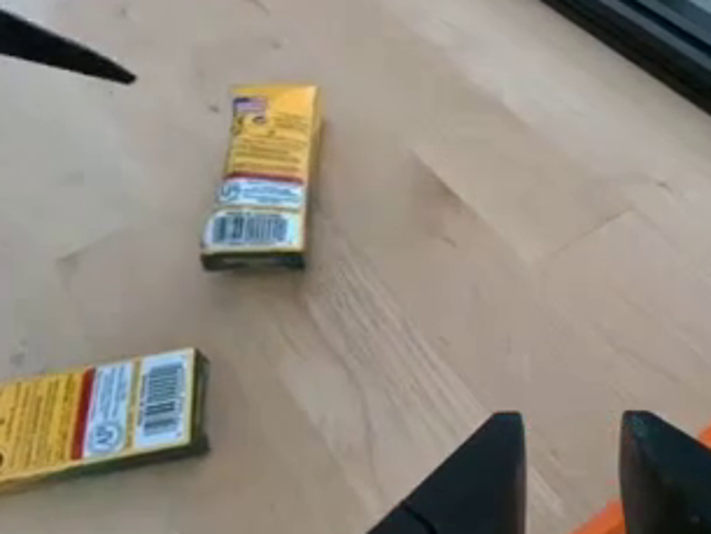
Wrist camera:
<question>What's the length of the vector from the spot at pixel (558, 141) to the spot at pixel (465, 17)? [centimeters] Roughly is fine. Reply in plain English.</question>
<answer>~11 centimeters</answer>
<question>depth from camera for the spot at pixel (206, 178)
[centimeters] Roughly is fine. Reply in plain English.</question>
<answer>33 centimeters, roughly.</answer>
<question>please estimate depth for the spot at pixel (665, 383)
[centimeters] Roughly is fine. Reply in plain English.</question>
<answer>Estimated at 22 centimeters.</answer>
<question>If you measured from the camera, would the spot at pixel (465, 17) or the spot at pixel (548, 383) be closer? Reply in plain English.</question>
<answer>The spot at pixel (548, 383) is the nearer one.</answer>
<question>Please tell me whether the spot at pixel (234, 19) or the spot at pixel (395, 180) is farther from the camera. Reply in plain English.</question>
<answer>Looks like the spot at pixel (234, 19).</answer>
